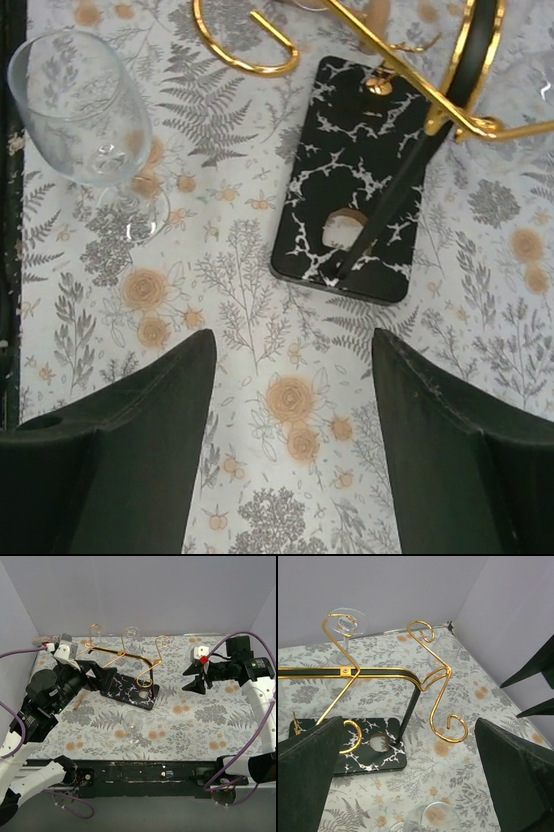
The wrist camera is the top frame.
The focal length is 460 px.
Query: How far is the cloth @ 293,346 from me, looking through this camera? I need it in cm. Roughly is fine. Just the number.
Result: 44
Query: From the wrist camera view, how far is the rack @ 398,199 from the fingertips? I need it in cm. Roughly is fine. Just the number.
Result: 18
